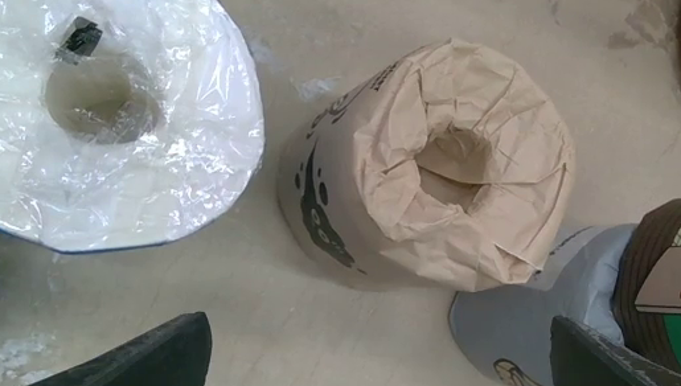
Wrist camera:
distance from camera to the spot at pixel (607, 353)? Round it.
Roughly 10 cm from the viewpoint.
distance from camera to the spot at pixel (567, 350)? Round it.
Roughly 12 cm from the viewpoint.
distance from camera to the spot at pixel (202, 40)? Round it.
Roughly 22 cm from the viewpoint.
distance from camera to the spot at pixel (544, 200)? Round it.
Roughly 24 cm from the viewpoint.
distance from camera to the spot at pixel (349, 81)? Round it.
Roughly 35 cm from the viewpoint.
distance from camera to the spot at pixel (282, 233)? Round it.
Roughly 33 cm from the viewpoint.
